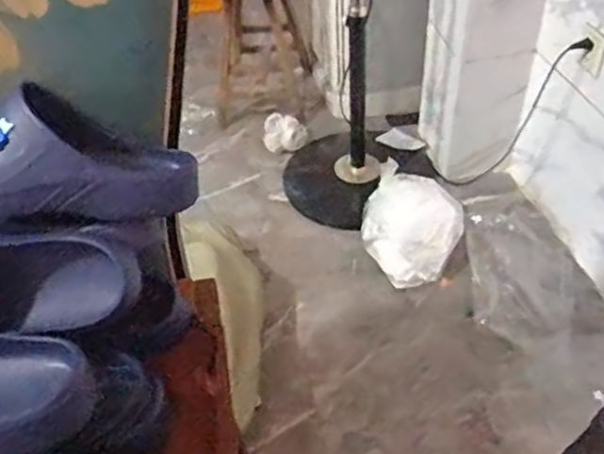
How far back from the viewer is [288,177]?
1.728 metres

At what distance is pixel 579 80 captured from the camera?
131.1cm

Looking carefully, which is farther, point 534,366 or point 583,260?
point 583,260

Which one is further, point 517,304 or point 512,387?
point 517,304

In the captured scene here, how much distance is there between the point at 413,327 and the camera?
4.404 ft

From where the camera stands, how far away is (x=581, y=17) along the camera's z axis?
4.168ft

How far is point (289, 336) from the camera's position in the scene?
1324 millimetres

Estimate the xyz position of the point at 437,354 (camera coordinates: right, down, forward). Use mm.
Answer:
(283, 265, 1280)

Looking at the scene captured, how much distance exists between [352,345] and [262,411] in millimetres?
252

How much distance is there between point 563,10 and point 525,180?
42.8 centimetres

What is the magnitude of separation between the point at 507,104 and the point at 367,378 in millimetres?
766

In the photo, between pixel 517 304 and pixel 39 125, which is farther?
pixel 517 304

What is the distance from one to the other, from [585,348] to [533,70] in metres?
0.647

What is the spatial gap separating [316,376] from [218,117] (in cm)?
98.0

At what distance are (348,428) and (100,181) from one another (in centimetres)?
81.5

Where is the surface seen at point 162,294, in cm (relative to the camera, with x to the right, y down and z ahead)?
(-14.4, 7.0, 63.4)

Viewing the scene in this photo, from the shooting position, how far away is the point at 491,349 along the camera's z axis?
4.099 feet

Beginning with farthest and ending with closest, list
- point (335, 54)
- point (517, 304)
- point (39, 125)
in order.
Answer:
point (335, 54) > point (517, 304) > point (39, 125)

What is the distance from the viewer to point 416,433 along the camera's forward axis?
3.835 ft

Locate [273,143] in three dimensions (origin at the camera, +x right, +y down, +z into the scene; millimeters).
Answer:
(-84, -246, 1832)

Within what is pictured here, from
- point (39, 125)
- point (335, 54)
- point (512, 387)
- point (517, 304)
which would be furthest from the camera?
point (335, 54)

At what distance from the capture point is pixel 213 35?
244.0 cm

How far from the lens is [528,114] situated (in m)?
1.503
